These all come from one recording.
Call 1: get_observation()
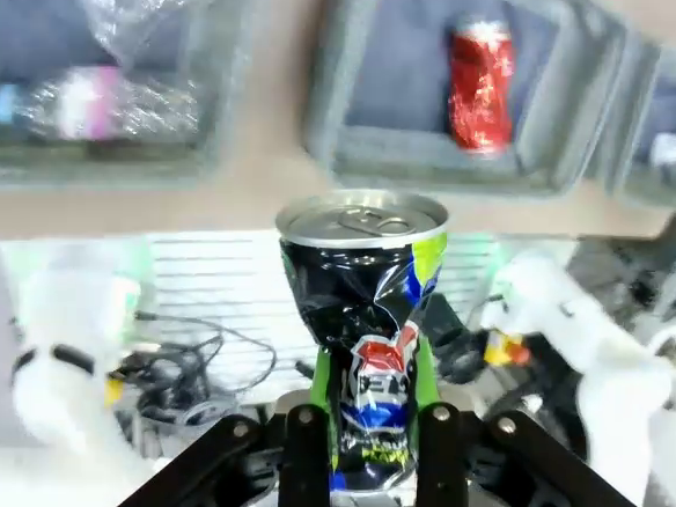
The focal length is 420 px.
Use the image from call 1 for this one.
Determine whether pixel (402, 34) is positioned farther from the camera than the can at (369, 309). Yes.
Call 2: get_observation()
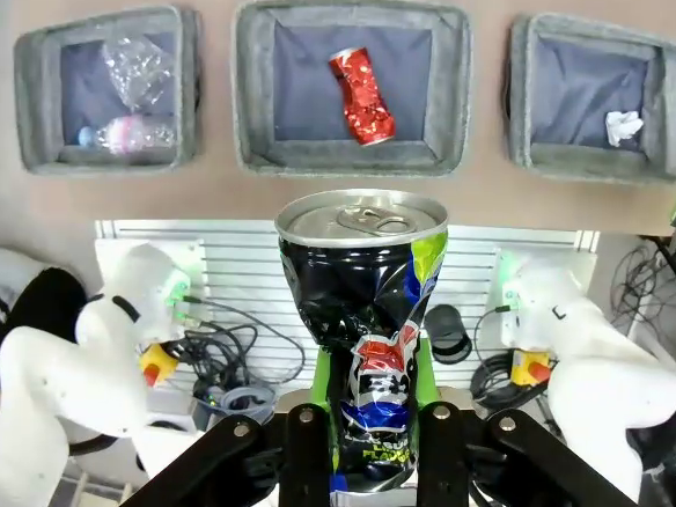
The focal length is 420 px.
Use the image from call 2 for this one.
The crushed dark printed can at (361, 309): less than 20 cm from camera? Yes.
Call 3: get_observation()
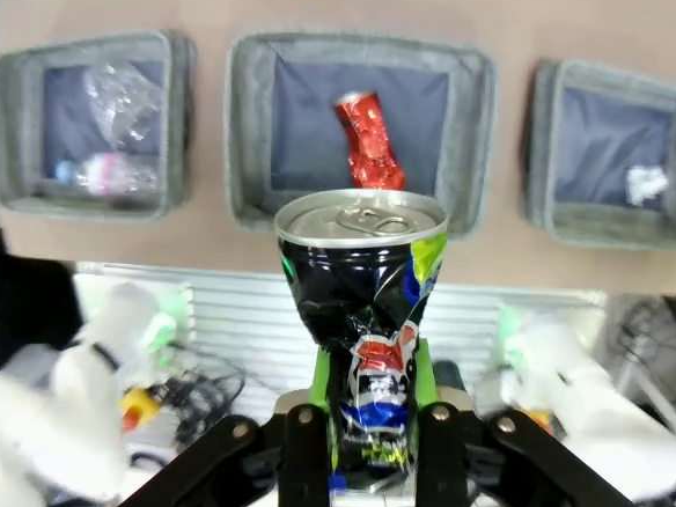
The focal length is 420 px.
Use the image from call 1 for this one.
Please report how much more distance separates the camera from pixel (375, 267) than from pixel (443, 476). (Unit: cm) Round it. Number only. 2
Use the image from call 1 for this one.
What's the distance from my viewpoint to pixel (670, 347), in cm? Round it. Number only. 153
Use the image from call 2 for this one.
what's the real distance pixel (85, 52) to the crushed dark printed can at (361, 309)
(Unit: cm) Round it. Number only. 63
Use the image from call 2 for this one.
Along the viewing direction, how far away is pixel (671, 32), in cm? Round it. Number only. 46
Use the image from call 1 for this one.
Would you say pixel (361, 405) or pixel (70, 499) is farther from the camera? pixel (70, 499)
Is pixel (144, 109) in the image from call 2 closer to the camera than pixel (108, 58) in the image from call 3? No.
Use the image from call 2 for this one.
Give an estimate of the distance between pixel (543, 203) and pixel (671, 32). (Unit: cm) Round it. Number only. 39
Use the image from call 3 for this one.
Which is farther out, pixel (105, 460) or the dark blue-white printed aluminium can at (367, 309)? pixel (105, 460)
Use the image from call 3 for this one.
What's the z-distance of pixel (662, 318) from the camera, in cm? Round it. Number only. 159
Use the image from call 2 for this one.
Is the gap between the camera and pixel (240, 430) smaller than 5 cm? No.
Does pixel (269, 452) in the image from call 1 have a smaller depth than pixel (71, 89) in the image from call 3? Yes.
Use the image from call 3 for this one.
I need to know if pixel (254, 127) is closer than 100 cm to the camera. Yes.
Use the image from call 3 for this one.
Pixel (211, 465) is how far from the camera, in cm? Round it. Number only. 9
